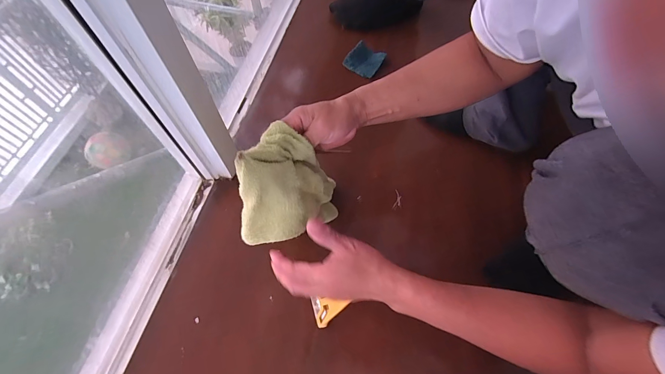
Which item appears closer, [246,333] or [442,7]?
[246,333]

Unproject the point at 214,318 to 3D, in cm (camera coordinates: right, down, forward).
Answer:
(-17.2, 19.1, 45.6)

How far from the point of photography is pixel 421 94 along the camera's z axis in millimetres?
386

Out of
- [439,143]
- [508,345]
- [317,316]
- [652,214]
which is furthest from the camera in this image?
[439,143]

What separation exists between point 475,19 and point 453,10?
31.08 inches

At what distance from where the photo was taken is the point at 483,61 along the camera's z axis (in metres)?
0.373

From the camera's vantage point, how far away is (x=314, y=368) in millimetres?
450

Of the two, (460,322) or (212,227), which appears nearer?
(460,322)

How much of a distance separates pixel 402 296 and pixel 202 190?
0.390 meters

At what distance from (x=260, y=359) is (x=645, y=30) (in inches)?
20.33

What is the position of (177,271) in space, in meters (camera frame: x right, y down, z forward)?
(-0.237, 0.130, 0.479)

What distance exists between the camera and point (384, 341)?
45.9cm

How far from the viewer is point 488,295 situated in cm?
32.2

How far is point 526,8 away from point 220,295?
19.47 inches

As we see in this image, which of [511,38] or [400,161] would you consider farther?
[400,161]

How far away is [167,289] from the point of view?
0.470 meters

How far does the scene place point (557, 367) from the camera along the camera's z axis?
0.280 meters

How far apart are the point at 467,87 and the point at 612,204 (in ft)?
0.796

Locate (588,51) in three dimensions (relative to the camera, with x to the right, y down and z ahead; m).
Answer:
(0.167, -0.089, 0.205)

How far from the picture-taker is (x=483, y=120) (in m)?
0.537

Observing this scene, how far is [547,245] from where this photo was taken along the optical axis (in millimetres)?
229

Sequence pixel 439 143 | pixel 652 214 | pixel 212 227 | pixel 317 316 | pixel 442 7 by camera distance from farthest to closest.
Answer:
1. pixel 442 7
2. pixel 439 143
3. pixel 212 227
4. pixel 317 316
5. pixel 652 214

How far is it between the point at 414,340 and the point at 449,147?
0.342m
